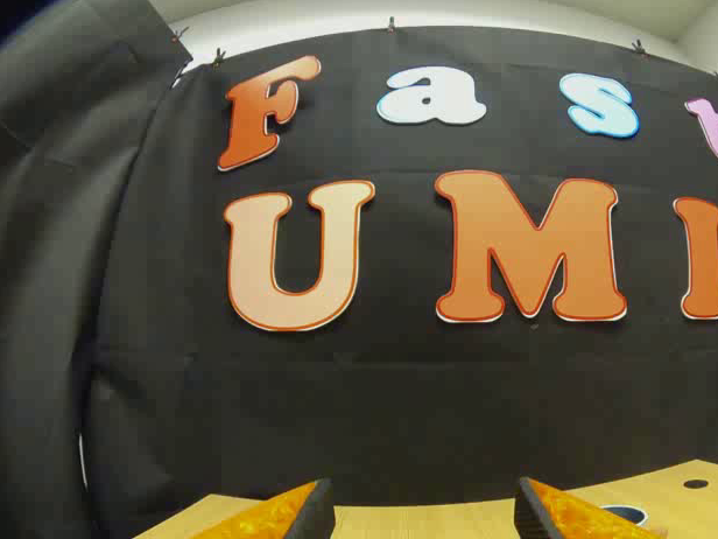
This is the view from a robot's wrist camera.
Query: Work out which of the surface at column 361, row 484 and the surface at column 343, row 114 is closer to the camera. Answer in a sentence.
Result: I'd say the surface at column 361, row 484.
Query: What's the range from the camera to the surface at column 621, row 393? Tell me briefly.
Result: Approximately 56.3 cm.
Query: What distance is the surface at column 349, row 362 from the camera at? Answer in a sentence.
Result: The camera is 65.8 cm from the surface at column 349, row 362.
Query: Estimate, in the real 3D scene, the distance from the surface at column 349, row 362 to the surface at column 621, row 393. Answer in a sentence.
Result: It comes to 55.0 cm.
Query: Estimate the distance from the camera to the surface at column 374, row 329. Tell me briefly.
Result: Roughly 66.3 cm from the viewpoint.
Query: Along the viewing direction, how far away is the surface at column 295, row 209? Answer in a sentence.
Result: I'd say 75.0 cm.
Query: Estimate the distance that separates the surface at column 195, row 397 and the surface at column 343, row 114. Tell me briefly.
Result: Around 76.4 cm.
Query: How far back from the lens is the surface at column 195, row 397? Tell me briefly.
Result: 69.0 cm, roughly.
